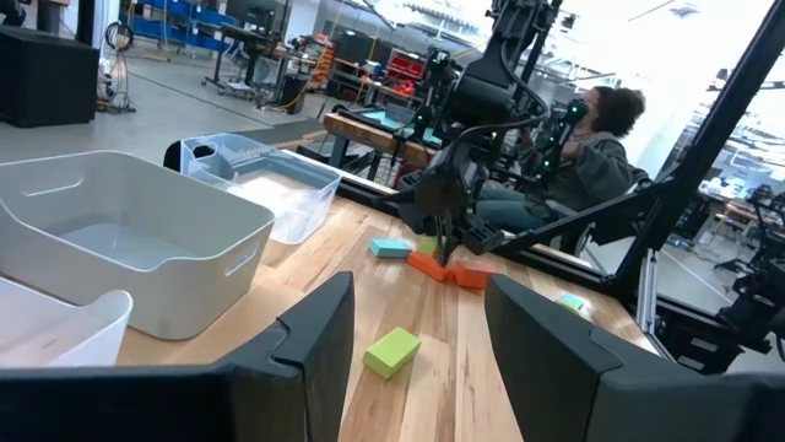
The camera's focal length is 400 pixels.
Is the green block at <394, 349> too wide to fit in a gripper that opens to 5 cm?
Answer:
no
Answer up or down. In the frame, which way is the light blue cube at <385, 247> from the green block at <394, 349>?
Answer:
up
When the green block at <394, 349> is the comparison point, does the red-orange block at <421, 262> sit closer to the camera or farther from it?
Answer:
farther
Imagine the robot picked up the green block at <394, 349> and placed it at the light blue cube at <385, 247>. Would it have moved the object closer to the camera or farther from the camera?
Answer:
farther
